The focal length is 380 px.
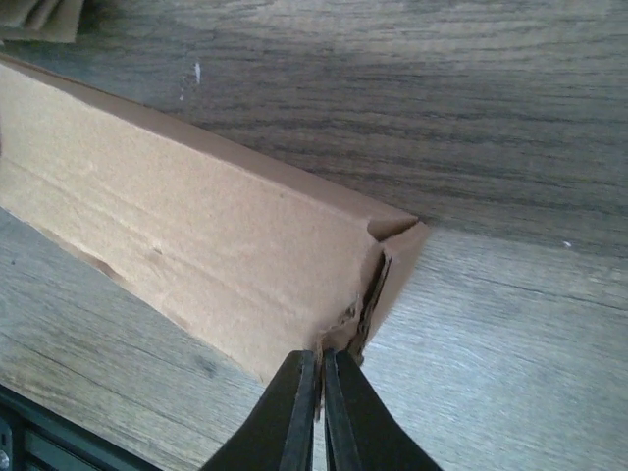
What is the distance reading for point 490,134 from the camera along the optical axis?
16.1cm

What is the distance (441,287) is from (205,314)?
112mm

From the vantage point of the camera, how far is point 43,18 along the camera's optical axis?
22.2 cm

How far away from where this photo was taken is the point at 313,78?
190mm

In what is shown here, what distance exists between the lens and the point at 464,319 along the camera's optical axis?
0.173m

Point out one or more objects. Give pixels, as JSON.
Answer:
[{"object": "box", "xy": [319, 378]}]

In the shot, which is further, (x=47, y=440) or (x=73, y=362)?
(x=47, y=440)

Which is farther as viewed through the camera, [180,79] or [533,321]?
[180,79]

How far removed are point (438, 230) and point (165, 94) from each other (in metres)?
0.174

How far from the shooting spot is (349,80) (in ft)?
0.598

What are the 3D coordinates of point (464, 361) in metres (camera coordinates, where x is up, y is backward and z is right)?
(-0.058, -0.175, 0.070)

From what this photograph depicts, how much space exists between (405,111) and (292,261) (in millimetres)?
109

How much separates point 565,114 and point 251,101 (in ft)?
0.477

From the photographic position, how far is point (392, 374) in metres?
0.189

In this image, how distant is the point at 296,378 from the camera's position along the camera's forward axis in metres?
0.076

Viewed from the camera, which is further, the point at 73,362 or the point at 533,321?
the point at 73,362

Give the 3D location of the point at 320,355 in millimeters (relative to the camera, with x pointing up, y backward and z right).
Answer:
(-29, -92, 2)

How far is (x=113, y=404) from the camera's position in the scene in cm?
27.5
